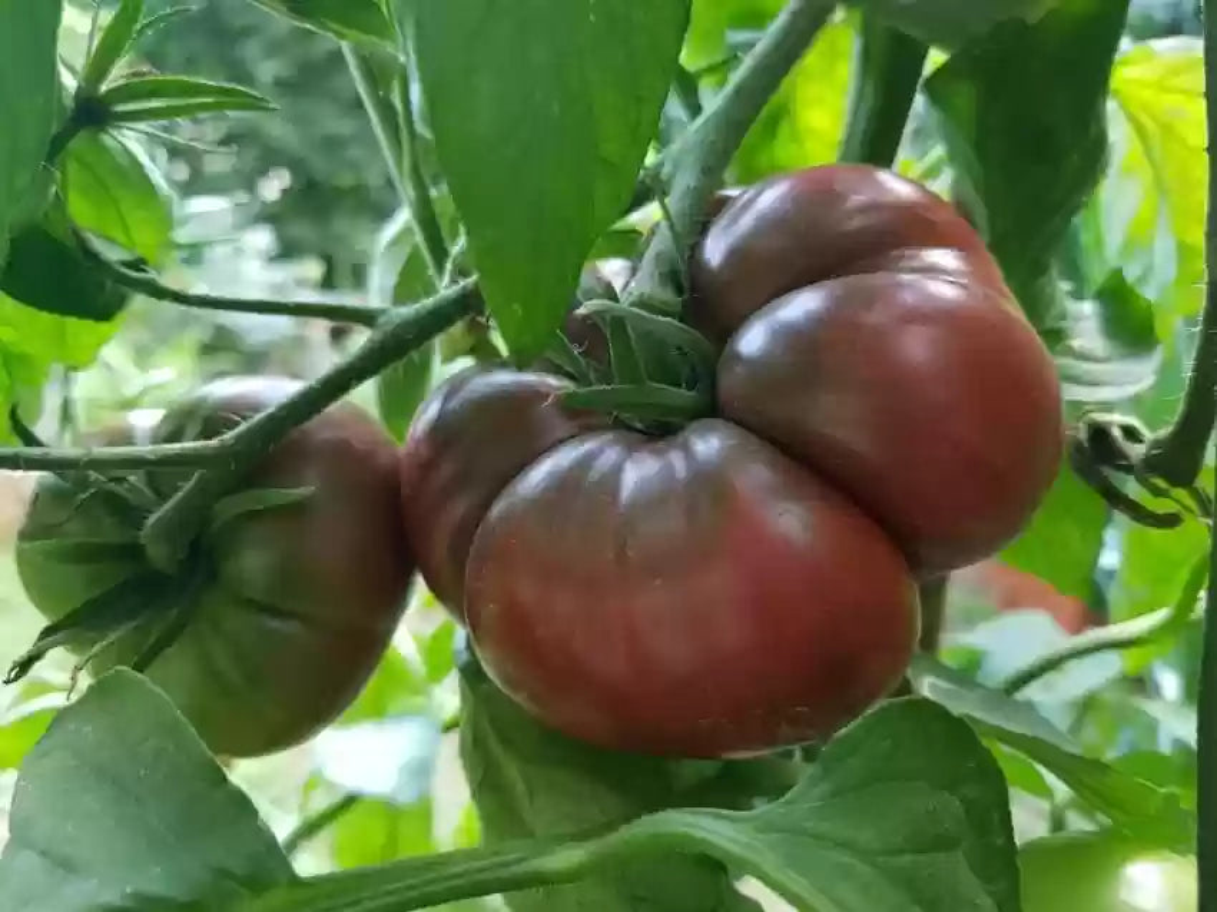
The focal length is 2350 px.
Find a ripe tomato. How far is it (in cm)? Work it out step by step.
Location: (752, 487)
Opposite edges: (483, 665), (1010, 298)
Apparent size = √((1010 − 483)² + (665 − 298)²) = 642 px
Actual size ≈ 10.0 cm
Depth = focal length × actual size / apparent size = 2350 × 10.0 / 642 = 36.6 cm
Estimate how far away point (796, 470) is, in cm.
36.7
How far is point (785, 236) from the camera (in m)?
0.390
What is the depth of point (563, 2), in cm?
29.0
